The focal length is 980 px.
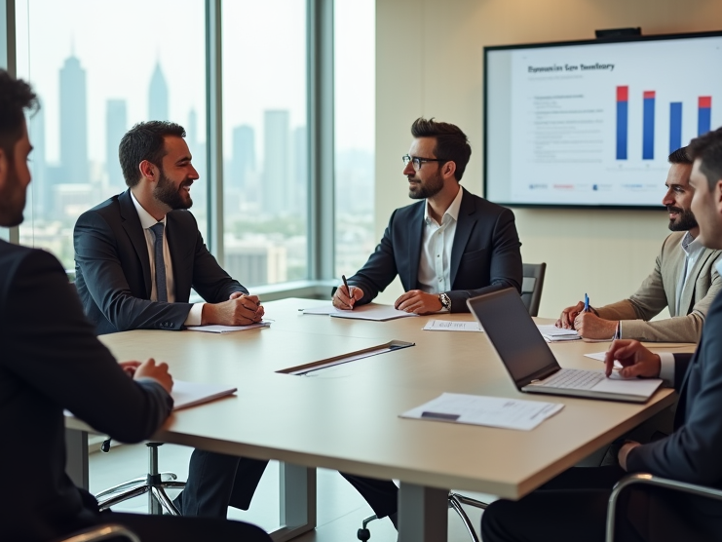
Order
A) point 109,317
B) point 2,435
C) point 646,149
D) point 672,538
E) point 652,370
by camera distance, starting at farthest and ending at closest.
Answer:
point 646,149, point 109,317, point 652,370, point 672,538, point 2,435

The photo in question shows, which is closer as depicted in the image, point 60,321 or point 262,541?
point 60,321

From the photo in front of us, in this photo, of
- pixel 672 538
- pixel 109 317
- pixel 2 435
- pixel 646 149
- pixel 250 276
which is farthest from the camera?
pixel 250 276

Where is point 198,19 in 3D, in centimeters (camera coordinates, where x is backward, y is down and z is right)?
(-628, -161, -104)

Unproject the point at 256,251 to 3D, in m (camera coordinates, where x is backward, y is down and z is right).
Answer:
(-6.92, -0.14, -0.73)

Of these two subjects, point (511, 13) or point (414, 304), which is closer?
point (414, 304)

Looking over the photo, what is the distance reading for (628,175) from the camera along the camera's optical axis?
5758mm

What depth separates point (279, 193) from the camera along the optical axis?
711cm

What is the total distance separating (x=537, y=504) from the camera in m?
2.25

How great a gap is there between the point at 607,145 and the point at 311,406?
13.0ft

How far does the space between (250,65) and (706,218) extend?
4902 millimetres

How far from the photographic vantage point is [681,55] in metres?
5.53

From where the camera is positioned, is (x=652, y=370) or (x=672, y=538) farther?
(x=652, y=370)

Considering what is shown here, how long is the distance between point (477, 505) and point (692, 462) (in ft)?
6.18

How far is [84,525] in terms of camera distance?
1885mm

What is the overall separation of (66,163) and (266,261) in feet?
6.37

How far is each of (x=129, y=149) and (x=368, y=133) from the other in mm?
3399

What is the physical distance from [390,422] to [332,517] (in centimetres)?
207

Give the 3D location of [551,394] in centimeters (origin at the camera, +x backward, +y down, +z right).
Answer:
(-246, 31, 47)

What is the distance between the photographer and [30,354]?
1.72m

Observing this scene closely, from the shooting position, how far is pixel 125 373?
1945mm

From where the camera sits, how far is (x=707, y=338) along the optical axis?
2072mm

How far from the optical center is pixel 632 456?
7.20 feet
